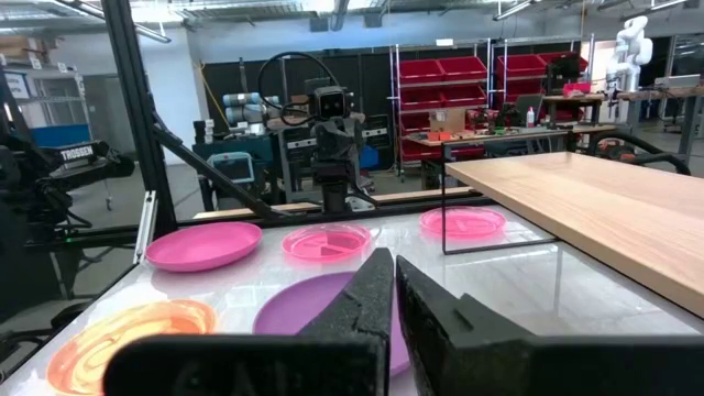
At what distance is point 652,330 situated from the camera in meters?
0.365

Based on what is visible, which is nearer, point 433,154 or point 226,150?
point 226,150

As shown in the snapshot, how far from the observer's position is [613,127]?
3.041m

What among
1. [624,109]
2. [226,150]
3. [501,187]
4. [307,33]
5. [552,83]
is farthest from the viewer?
[307,33]

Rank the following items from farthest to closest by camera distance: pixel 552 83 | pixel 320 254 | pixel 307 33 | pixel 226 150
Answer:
pixel 307 33 → pixel 552 83 → pixel 226 150 → pixel 320 254

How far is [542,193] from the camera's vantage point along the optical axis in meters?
0.341

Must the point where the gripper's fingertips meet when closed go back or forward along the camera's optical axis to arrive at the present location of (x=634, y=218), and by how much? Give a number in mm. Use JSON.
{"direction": "forward", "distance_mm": 164}

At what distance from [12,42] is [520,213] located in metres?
4.536

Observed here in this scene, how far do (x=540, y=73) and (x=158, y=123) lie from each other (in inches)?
174.49

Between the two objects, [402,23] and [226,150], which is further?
[402,23]

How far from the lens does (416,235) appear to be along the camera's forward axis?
64.0cm

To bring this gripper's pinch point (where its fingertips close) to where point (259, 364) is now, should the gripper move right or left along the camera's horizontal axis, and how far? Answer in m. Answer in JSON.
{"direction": "left", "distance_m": 0.020}

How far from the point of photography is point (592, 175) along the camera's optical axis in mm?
393

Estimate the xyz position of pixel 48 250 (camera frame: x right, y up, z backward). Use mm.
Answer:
(-605, -99, -699)

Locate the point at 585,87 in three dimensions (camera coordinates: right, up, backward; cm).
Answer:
(236.8, 115.0, -358.6)

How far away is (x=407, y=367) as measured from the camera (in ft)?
1.104

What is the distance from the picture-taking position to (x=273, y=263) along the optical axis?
1.881 feet

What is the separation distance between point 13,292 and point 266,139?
175.7 cm

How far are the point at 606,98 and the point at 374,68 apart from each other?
86.88 inches

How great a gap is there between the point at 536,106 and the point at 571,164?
3.456m

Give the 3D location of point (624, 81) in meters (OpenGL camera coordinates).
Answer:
(2.232, 0.975, -2.896)

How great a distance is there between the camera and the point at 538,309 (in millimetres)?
412

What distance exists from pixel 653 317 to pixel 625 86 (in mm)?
3338

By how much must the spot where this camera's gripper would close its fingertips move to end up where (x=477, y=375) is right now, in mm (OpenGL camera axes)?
(6, -5, 61)

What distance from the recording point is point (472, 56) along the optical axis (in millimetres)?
4075

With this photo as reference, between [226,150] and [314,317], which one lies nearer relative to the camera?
[314,317]

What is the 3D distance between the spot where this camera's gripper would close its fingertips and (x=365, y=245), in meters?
0.497
